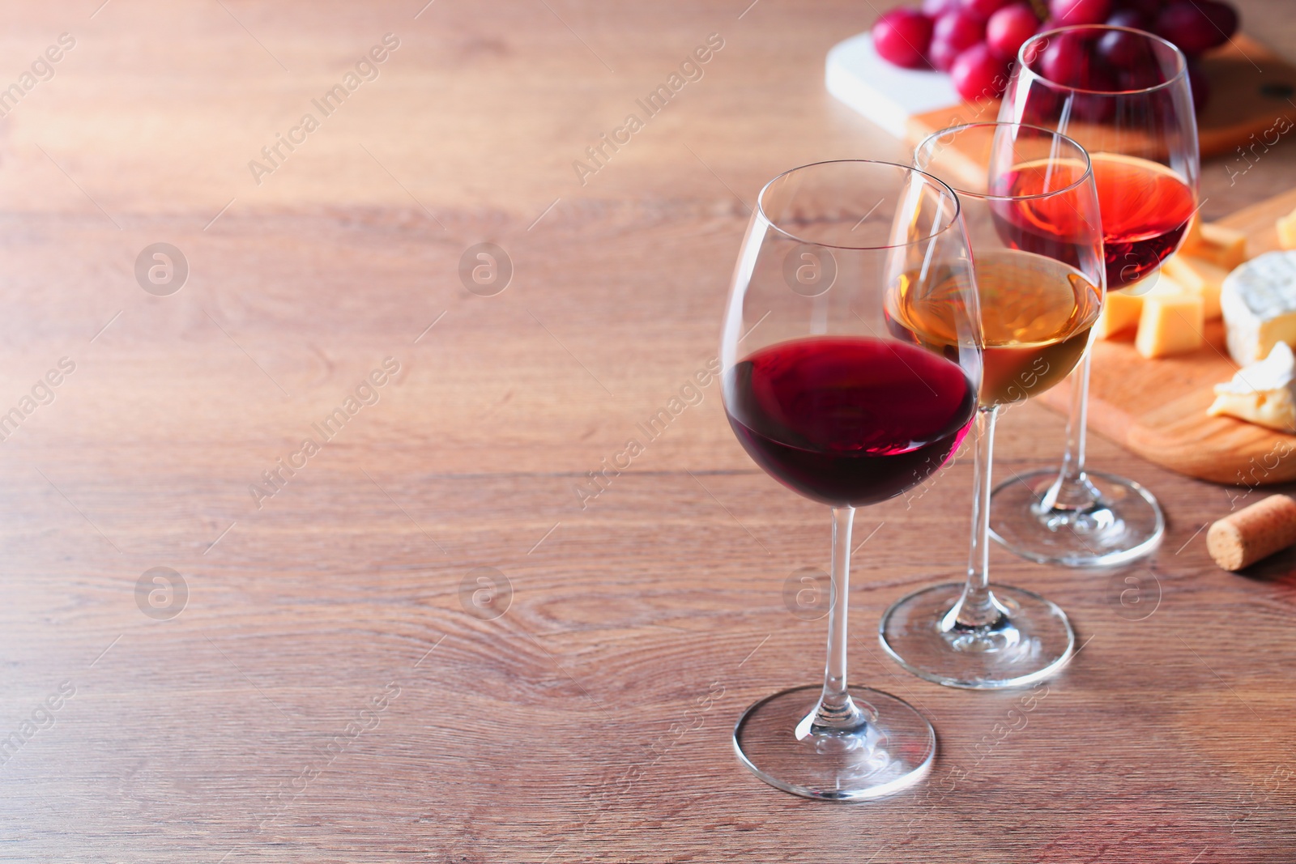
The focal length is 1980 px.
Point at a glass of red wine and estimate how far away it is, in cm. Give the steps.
Location: (850, 420)
Edge pixels: (835, 798), (861, 161)
Size in the image = sqrt((861 - 835)**2 + (798 - 161)**2) = 638 px
Real size ~ 20.3 cm
Depth = focal length * real size / size in the image = 1980 * 20.3 / 638 = 63.0 cm
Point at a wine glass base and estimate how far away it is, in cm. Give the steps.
Location: (835, 755)
Edge pixels: (734, 740), (933, 753)
Size in the image = sqrt((933 - 734)**2 + (753 - 740)**2) = 199 px
Real size ~ 7.0 cm
Depth = focal length * real size / size in the image = 1980 * 7.0 / 199 = 69.6 cm
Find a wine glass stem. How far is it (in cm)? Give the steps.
Location: (836, 667)
Edge pixels: (833, 732), (844, 507)
Size in the image = sqrt((844 - 833)**2 + (732 - 507)**2) = 225 px
Real size ~ 7.9 cm
Depth = focal length * real size / size in the image = 1980 * 7.9 / 225 = 69.5 cm
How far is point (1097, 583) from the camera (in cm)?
78.2
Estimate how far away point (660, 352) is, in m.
0.926
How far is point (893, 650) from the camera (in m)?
0.745
